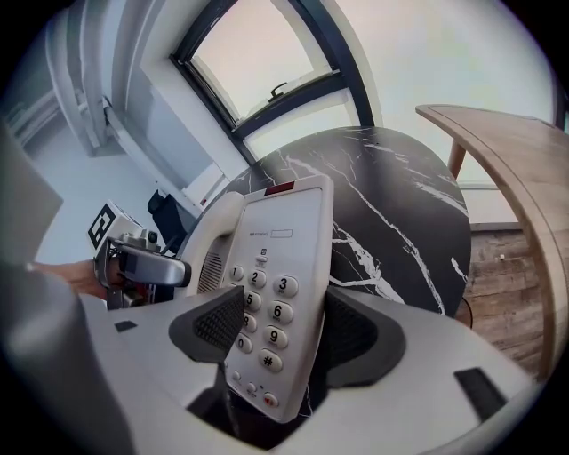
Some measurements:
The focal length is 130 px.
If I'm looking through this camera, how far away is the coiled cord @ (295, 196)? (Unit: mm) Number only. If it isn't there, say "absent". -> absent
